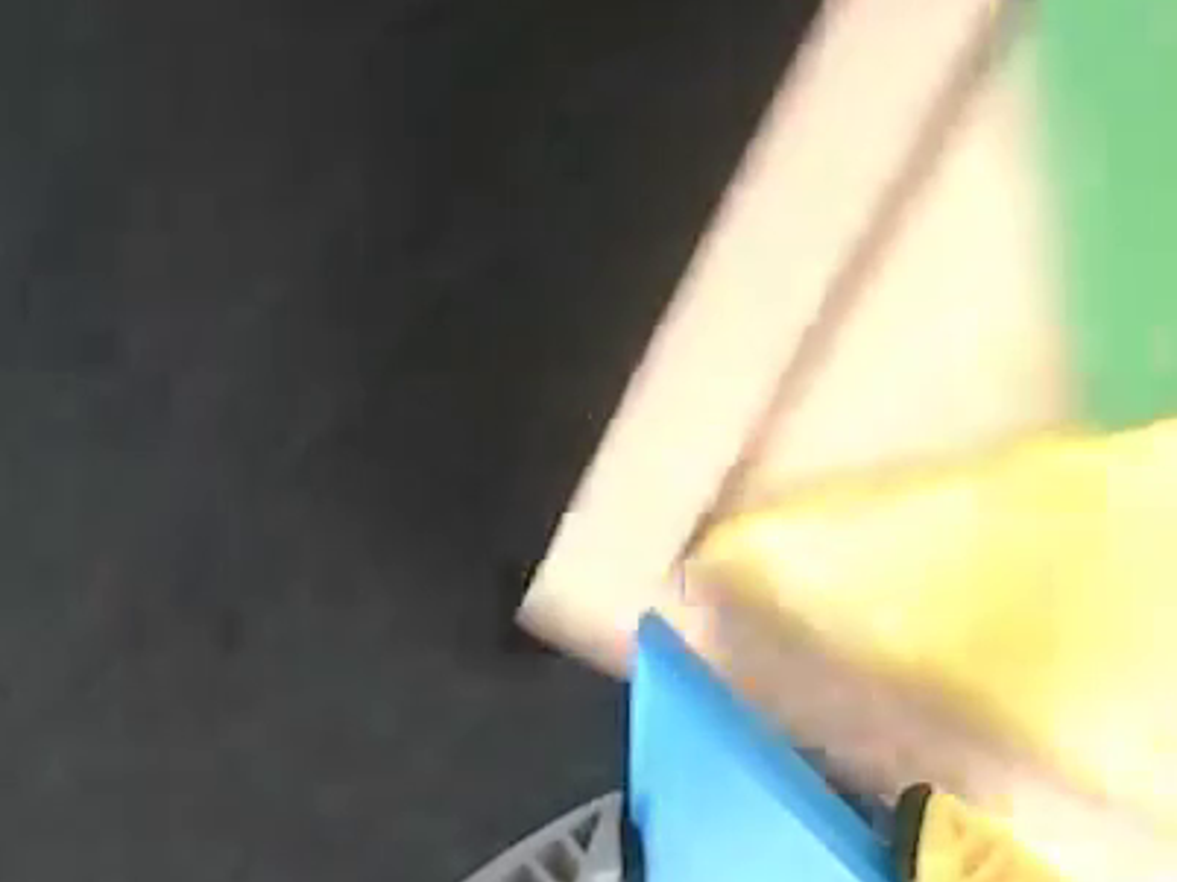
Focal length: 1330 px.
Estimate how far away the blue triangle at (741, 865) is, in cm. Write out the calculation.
Actual size ≈ 2.2 cm
Edges: (641, 864), (887, 867)
Size in the image = √((887 − 641)² + (867 − 864)²) = 246 px
Depth = focal length × actual size / size in the image = 1330 × 2.2 / 246 = 11.9 cm
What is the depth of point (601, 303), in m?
0.114
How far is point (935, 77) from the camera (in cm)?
10.6
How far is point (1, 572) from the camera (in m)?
0.128
